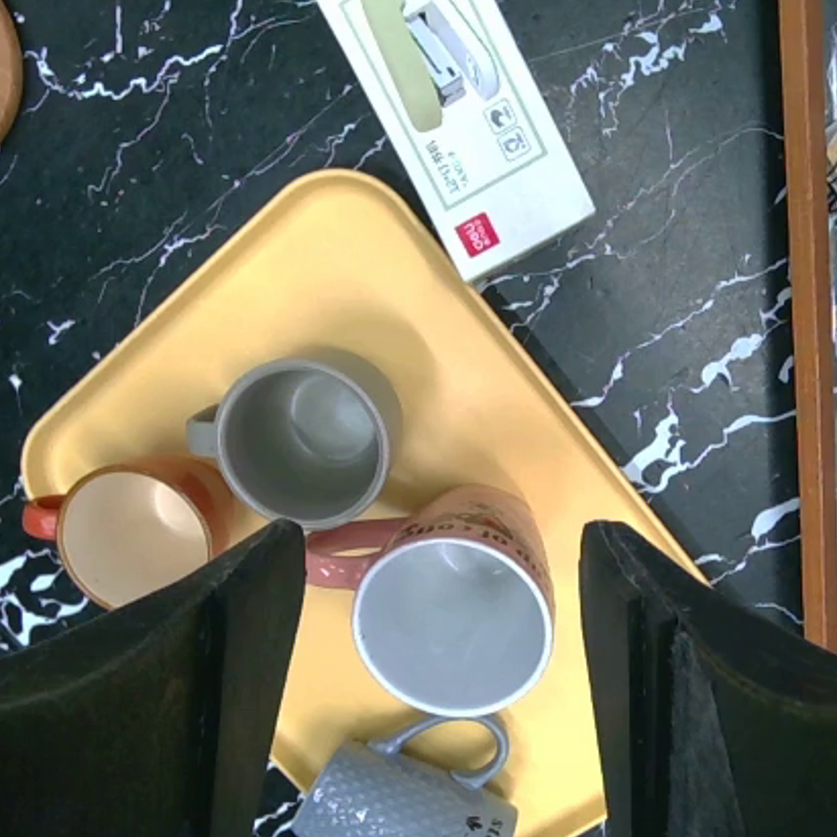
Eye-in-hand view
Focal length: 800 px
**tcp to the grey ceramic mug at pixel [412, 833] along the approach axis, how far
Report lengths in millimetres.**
6 millimetres

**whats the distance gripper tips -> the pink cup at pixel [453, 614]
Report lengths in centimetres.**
17.3 centimetres

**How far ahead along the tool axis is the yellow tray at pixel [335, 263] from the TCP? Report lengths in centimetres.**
18.3 centimetres

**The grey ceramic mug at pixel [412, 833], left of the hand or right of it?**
left

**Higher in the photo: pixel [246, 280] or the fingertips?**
pixel [246, 280]

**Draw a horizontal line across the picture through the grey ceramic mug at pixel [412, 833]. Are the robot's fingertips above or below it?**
above

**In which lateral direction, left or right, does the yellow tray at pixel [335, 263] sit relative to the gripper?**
left

